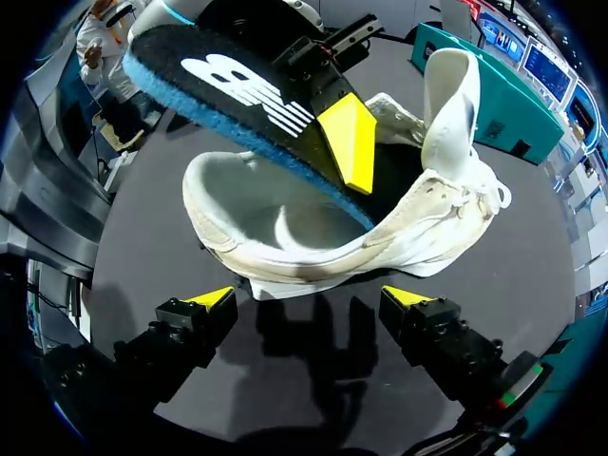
If you measured straight from pixel (442, 195) to pixel (241, 176) with a ruler, what would you get? [metres] 0.107
Estimate the real-world distance between pixel (316, 80) and pixel (151, 210). [metres] 0.255
Please tell me whether pixel (153, 286) or pixel (316, 80) is farther from the camera. pixel (153, 286)
Find the depth of pixel (442, 195). [metres] 0.082
Check if pixel (241, 176) is closer to camera than pixel (151, 210). yes
Judging from the image, how far is pixel (390, 105) from pixel (153, 286)? [metres] 0.276
